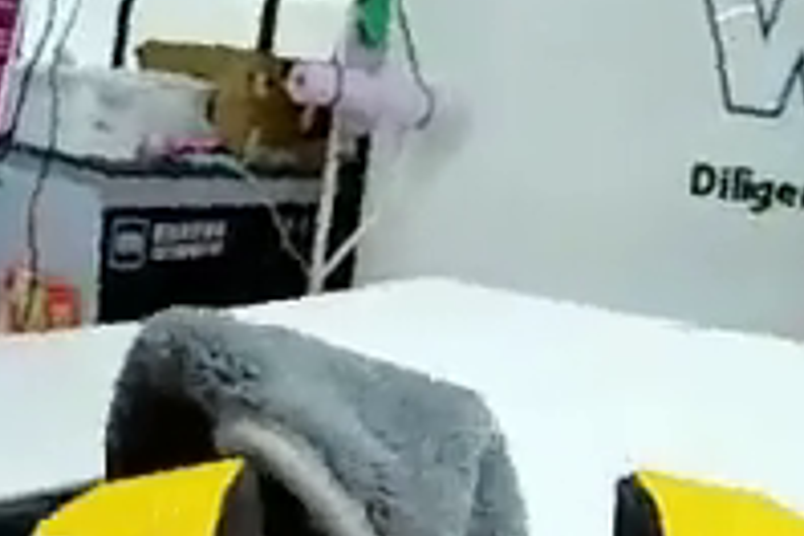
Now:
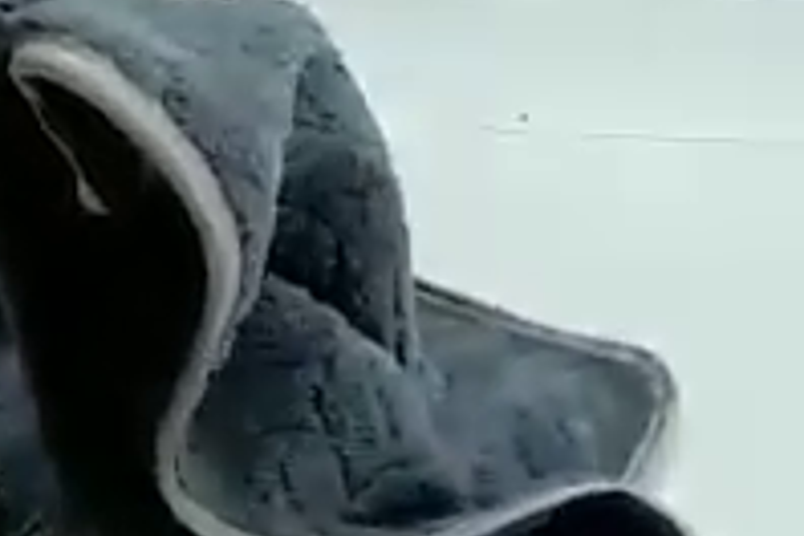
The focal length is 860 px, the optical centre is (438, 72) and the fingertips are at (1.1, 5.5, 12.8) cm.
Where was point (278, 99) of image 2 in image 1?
[460, 506]
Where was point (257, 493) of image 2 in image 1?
out of view
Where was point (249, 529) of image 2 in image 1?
out of view
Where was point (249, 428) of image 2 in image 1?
out of view
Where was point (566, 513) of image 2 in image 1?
out of view
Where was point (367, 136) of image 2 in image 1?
[513, 520]
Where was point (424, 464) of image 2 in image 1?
out of view
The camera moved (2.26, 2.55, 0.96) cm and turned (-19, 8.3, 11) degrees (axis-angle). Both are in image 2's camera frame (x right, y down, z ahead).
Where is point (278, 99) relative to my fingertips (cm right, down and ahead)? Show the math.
Match in image 1: (460, 506)
Lens distortion: too large to triangulate
Depth by eye ≈ 16.5 cm
Right of the camera = (x − centre x) × depth / focal length = (278 − 438) × 16.5 / 860 = -3.1 cm
Down from the camera = (y − centre y) × depth / focal length = (99 − 72) × 16.5 / 860 = 0.5 cm
From the fingertips = (right, down, depth) − fingertips = (-3.1, 0.5, 16.5) − (1.1, 5.5, 12.8) = (-4.2, -5.0, 3.7) cm
Between the fingers? no
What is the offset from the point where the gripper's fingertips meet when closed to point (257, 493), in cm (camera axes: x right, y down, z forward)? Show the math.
Match in image 1: out of view, so can't triangulate
Depth by eye ≈ 17.7 cm
Right of the camera ≈ -4.1 cm
Down from the camera ≈ 9.6 cm
From the fingertips = (right, down, depth) − fingertips = (-4.1, 9.6, 17.7) − (1.1, 5.5, 12.8) = (-5.2, 4.1, 4.9) cm
Between the fingers? no
